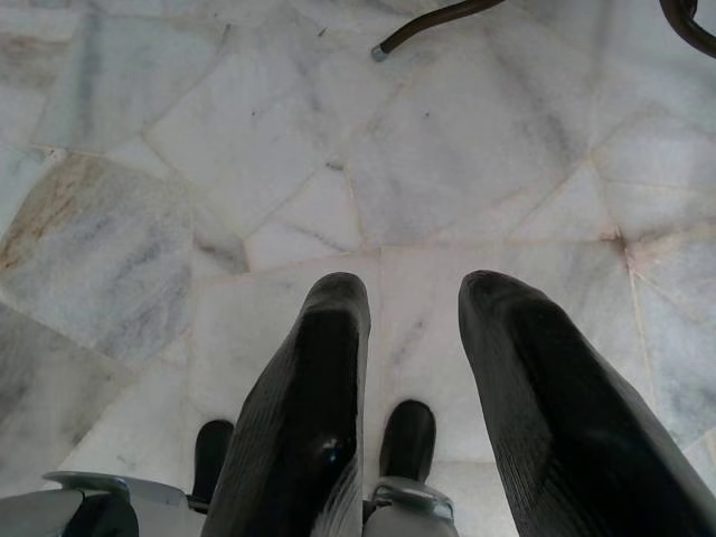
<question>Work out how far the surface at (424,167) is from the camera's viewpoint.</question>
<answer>roughly 75.5 cm</answer>
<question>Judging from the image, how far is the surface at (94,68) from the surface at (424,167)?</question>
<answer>roughly 72.0 cm</answer>
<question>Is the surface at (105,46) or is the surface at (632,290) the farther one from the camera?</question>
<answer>the surface at (105,46)</answer>
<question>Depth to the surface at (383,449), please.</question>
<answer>roughly 64.9 cm</answer>
